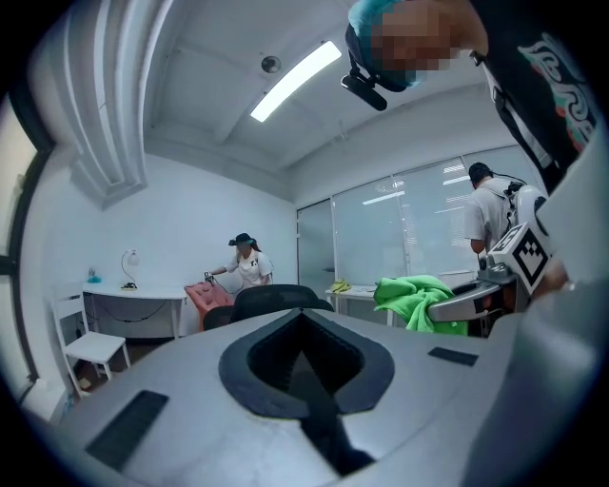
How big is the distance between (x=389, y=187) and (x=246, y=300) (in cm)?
237.5

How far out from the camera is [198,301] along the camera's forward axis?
1.199 meters

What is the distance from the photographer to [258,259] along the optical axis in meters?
1.702

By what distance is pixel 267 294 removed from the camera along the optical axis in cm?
50.5

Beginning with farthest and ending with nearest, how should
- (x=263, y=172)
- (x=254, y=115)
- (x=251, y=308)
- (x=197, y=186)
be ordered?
(x=263, y=172) → (x=197, y=186) → (x=254, y=115) → (x=251, y=308)

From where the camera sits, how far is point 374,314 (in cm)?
174.8

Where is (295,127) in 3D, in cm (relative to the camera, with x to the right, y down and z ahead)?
(-13.5, -214.8, 230.0)

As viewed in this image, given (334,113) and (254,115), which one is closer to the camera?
(254,115)

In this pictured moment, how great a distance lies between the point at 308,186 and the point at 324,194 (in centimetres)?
51.0

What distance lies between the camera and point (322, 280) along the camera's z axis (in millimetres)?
2637

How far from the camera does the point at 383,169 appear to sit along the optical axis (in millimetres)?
2009

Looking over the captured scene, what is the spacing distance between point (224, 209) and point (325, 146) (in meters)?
2.539

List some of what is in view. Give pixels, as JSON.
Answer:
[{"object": "cloth", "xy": [414, 296]}]

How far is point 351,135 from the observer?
244.0 cm

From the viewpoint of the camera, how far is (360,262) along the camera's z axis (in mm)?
2139

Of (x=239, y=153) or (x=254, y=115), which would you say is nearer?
(x=254, y=115)

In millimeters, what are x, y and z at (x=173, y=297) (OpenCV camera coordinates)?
(-1376, 603, 1163)

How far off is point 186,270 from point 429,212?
339.4cm
